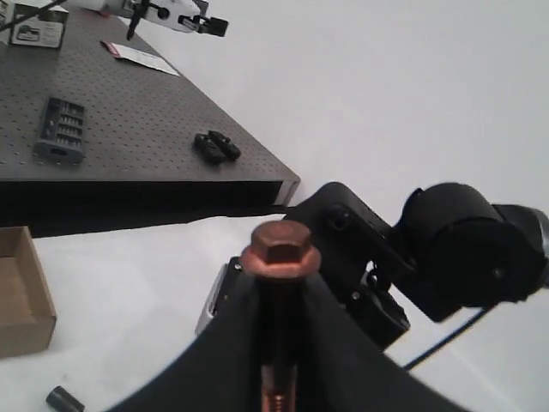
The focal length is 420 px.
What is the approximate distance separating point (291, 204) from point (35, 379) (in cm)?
75.0

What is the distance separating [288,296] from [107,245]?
0.603 m

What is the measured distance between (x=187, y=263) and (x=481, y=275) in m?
0.494

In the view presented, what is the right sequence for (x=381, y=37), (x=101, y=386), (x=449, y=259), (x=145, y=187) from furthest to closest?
(x=381, y=37), (x=145, y=187), (x=101, y=386), (x=449, y=259)

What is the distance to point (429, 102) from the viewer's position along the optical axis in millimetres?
829

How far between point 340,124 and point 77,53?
2.315 feet

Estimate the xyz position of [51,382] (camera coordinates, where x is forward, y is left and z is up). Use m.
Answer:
(0.440, 0.231, -0.200)

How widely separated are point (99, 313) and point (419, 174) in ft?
2.068

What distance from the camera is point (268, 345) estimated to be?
0.354ft

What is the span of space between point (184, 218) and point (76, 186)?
8.51 inches

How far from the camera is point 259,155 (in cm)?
109.4

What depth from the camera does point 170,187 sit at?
2.580 feet

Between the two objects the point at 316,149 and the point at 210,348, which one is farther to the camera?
the point at 316,149

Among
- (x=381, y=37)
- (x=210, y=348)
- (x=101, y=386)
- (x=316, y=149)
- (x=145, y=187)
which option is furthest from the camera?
(x=316, y=149)

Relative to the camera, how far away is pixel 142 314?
566mm

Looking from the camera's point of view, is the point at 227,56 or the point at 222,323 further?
the point at 227,56

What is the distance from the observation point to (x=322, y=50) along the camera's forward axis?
3.250 feet

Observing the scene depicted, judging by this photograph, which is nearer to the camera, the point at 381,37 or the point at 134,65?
the point at 381,37

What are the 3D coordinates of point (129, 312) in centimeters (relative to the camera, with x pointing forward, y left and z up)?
(55.9, 19.2, -16.3)

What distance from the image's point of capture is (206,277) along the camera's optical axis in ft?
2.249

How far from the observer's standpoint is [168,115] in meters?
1.038

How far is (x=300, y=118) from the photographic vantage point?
106.1 cm

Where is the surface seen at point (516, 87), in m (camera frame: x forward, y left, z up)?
(0.721, -0.407, 0.168)
